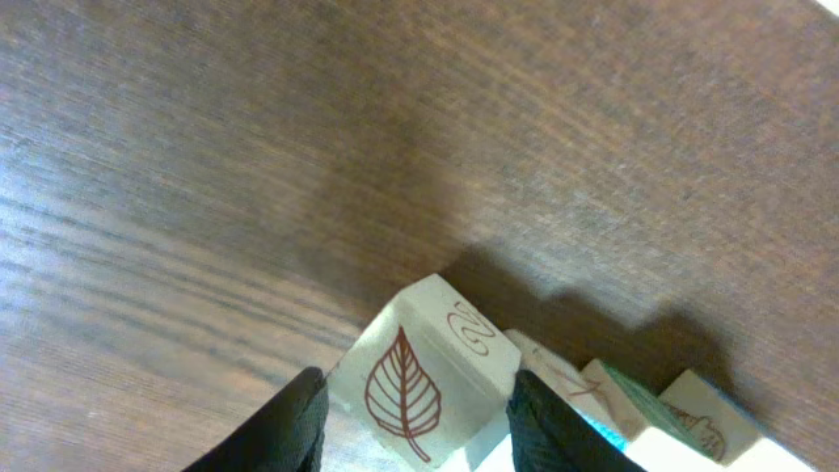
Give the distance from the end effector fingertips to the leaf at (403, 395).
0.5 centimetres
